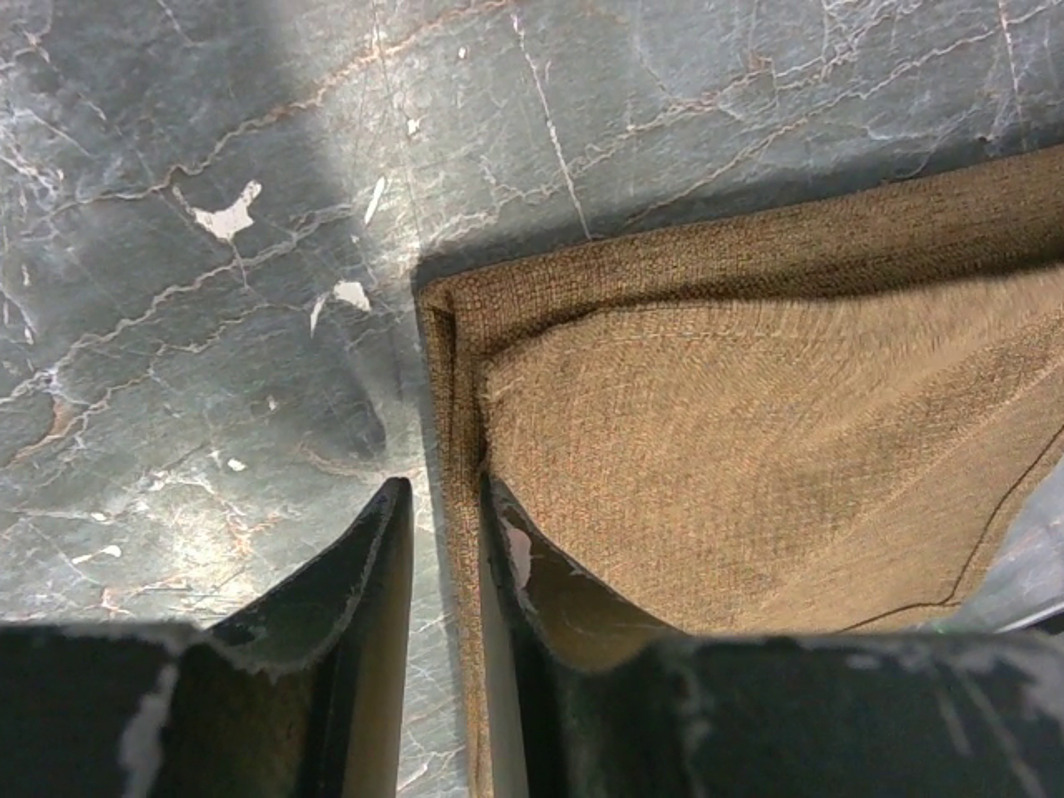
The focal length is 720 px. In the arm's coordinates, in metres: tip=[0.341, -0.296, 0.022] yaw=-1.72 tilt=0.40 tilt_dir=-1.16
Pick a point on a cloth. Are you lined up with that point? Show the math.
Cloth: pixel (770, 398)
Spot straight below the gripper: (434, 475)
Gap right in the image ≈ 0.083 m
Gap up in the image ≈ 0.001 m
Image right, in the arm's axes = (cos(yaw), sin(yaw)) = (cos(-1.72), sin(-1.72)) = (-0.149, -0.989)
Image up, in the arm's axes = (-sin(yaw), cos(yaw)) = (0.989, -0.149)
Move = gap right × image right + gap up × image up = 0.083 × (-0.149, -0.989) + 0.001 × (0.989, -0.149) = (-0.011, -0.082) m
Target = tip + move = (0.341, -0.296) + (-0.011, -0.082) = (0.330, -0.378) m
Length of the move = √((-0.011)² + (-0.082)²) = 0.083 m
Lined up (within 0.02 m)? 0.083 ≥ 0.02, so no
